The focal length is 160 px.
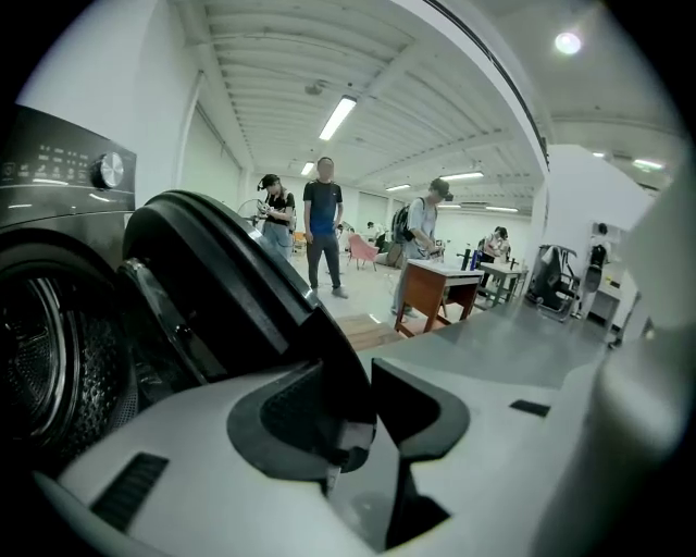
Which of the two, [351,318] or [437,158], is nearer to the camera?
[351,318]

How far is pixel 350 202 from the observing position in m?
5.21

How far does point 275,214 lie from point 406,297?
1.75 m

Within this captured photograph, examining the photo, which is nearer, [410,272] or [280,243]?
[410,272]

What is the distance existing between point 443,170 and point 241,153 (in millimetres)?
5378

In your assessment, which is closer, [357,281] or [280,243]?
[280,243]

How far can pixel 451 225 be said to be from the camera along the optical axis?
5745mm

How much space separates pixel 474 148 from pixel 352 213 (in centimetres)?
391.8

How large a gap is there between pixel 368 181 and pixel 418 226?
4.38 meters

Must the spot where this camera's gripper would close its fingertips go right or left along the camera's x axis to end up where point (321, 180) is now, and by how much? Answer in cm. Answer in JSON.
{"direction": "left", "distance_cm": 33.8}

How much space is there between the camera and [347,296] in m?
2.44

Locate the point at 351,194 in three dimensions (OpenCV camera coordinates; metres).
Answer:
(0.135, -2.829, 5.141)

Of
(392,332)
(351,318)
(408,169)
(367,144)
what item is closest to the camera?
(392,332)

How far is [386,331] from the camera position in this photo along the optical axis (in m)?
1.36

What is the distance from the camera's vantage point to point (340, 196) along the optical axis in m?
2.07

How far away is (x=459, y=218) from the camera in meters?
5.48

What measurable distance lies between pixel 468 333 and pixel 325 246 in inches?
72.61

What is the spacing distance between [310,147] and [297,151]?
493 mm

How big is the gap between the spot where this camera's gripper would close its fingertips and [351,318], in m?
1.60

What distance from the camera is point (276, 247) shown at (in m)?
2.06

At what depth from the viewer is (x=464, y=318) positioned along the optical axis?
140.7 cm

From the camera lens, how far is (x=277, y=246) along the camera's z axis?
2067mm

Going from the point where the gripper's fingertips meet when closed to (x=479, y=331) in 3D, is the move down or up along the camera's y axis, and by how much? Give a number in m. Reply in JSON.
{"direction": "down", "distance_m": 0.416}

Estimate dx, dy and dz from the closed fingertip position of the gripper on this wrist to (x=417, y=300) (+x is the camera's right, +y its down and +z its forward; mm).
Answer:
(588, 140, 1232)

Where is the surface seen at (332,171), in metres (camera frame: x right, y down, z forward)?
(-0.194, -1.341, 1.834)

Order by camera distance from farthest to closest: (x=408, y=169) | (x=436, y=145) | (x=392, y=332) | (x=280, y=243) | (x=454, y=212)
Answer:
(x=454, y=212) → (x=408, y=169) → (x=436, y=145) → (x=280, y=243) → (x=392, y=332)

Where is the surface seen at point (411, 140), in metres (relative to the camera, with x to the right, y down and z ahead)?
(1.315, -2.840, 2.670)
